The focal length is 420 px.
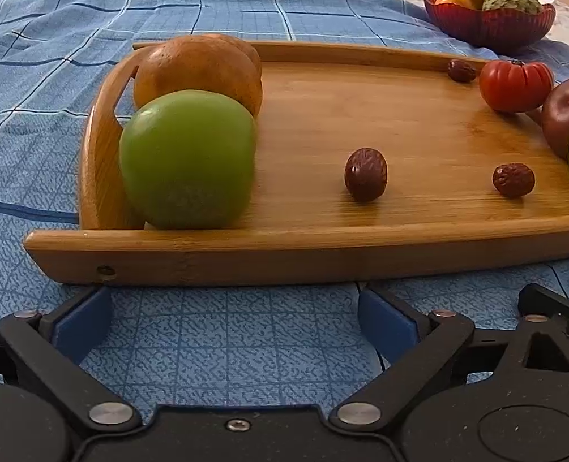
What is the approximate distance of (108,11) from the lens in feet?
1.603

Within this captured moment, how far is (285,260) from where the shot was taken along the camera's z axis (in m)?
0.160

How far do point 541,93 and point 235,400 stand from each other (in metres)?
0.304

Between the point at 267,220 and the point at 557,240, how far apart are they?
0.478ft

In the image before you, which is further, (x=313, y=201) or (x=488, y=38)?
(x=488, y=38)

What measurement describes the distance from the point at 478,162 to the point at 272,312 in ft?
0.569

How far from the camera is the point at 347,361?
145 millimetres

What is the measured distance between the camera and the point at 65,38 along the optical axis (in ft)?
1.250

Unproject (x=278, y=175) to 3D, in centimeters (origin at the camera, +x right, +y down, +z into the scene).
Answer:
(-0.3, -2.9, 22.1)

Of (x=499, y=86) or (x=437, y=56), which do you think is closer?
(x=499, y=86)

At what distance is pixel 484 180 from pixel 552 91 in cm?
11.6

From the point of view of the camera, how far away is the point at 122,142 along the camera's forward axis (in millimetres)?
150

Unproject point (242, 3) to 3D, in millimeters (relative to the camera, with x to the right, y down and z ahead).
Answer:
(-55, -327, 545)

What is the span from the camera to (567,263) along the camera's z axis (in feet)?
0.629

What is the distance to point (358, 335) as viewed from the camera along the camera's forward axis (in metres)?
0.155

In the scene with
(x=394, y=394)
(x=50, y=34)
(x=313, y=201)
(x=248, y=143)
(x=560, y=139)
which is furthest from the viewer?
(x=50, y=34)

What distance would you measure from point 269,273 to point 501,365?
0.333 ft

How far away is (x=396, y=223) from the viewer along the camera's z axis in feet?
0.656

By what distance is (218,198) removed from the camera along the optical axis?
15.6 cm

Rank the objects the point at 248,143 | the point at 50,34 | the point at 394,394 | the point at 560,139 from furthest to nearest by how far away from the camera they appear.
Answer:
the point at 50,34 → the point at 560,139 → the point at 248,143 → the point at 394,394

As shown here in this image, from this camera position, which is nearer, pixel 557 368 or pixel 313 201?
pixel 557 368

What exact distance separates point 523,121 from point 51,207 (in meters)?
0.351

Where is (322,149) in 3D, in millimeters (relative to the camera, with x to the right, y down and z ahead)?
(23, -48, 244)
